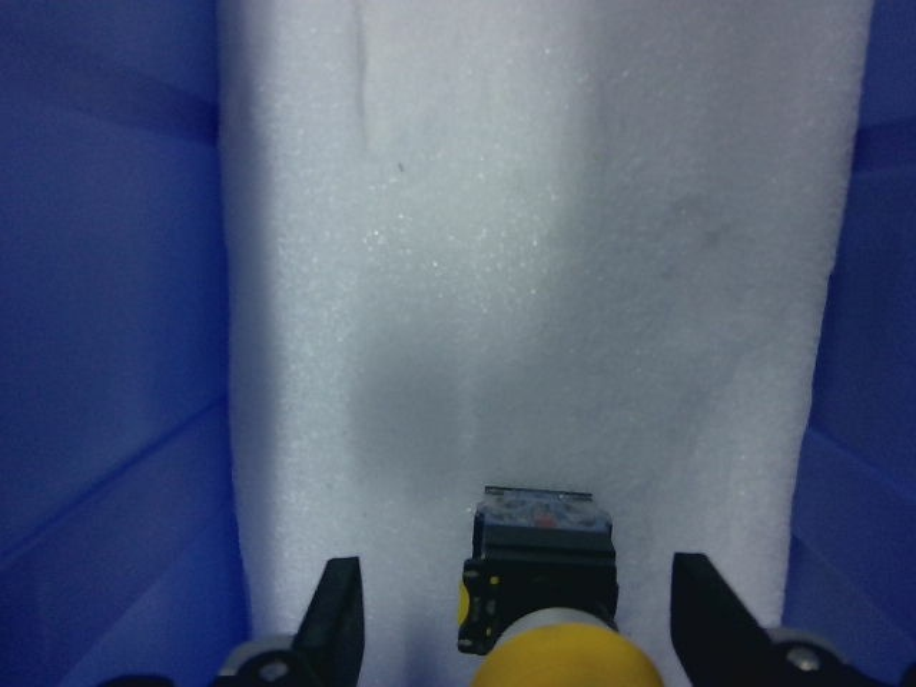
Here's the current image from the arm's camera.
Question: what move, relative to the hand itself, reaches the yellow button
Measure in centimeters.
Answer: 1.2 left, 0.4 down, 0.1 back

